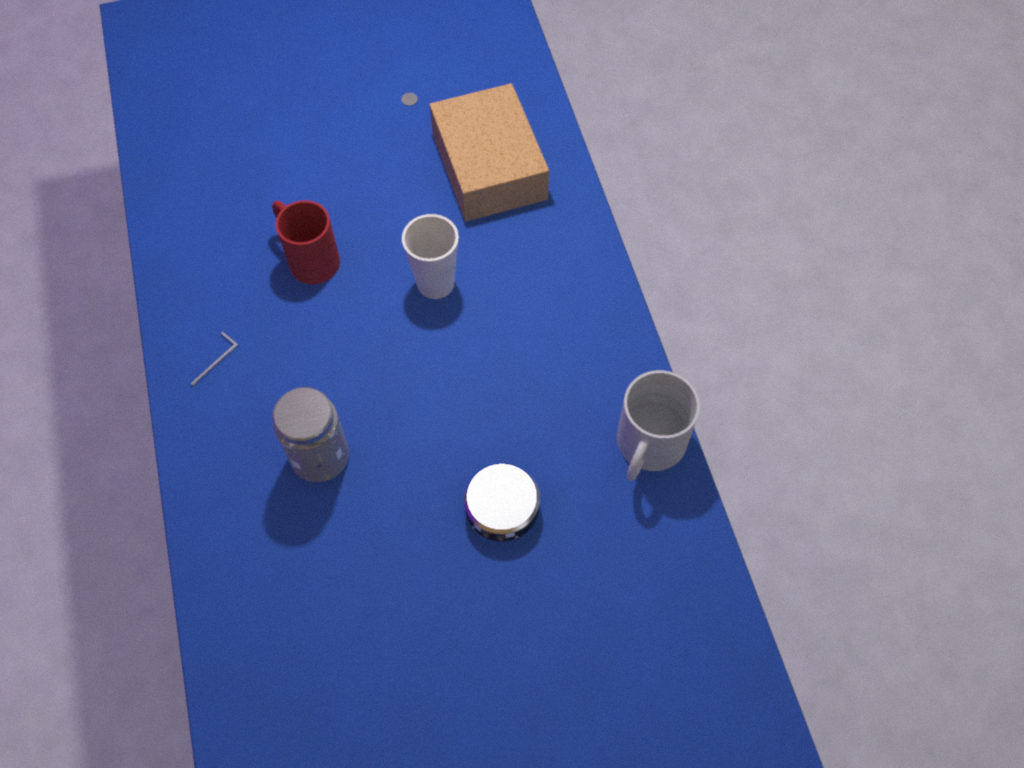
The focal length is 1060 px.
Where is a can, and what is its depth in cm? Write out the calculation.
Position in the image: (501, 502)
Edges: (502, 463), (502, 541)
Apparent span = 541 - 463 = 78 px
True span ≈ 8.8 cm
Distance = focal length × true span / apparent span = 1060 × 8.8 / 78 = 119.6 cm
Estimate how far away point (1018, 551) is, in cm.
188.4
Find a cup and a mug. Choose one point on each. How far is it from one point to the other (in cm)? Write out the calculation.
Cup: at (431, 244), depth ≈ 131.8 cm
Mug: at (305, 227), depth ≈ 134.5 cm
Gap in the image plane ≈ 16.4 cm
Depth gap = 134.5 - 131.8 = 2.7 cm
Total distance = √(gap in the image plane² + depth gap²) = √(16.4² + 2.7²) = 16.6 cm
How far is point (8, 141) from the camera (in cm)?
231.2
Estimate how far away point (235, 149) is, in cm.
145.1
